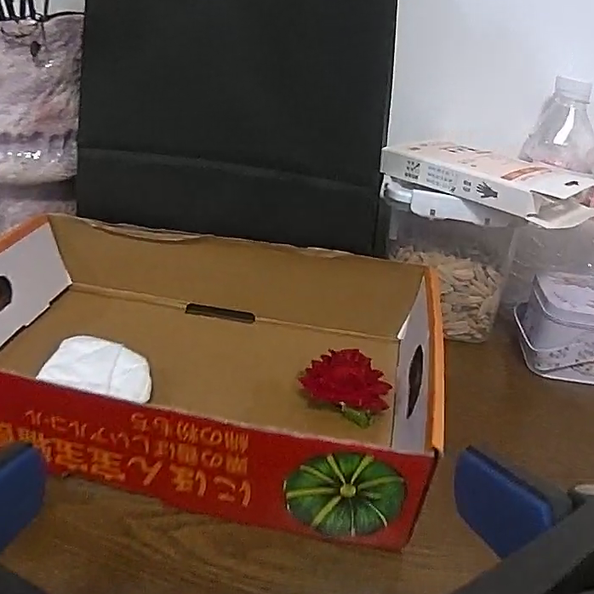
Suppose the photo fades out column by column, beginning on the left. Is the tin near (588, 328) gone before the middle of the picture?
No

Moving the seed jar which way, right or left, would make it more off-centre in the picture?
Right

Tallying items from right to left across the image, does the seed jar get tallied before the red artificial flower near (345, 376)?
Yes

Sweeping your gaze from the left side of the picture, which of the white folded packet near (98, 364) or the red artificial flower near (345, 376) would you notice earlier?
The white folded packet

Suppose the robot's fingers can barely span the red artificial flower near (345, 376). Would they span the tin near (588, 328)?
No

